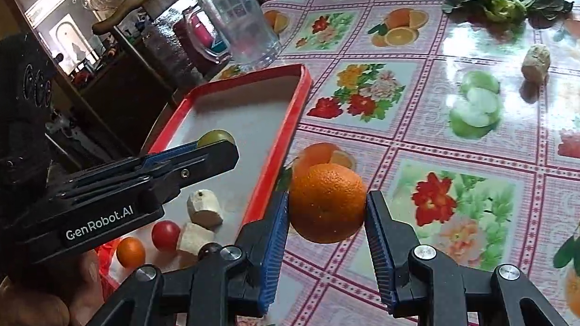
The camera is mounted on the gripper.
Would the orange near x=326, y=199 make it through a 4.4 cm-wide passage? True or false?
true

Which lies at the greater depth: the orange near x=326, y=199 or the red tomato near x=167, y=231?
the red tomato

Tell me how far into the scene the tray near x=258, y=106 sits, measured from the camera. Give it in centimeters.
36 cm

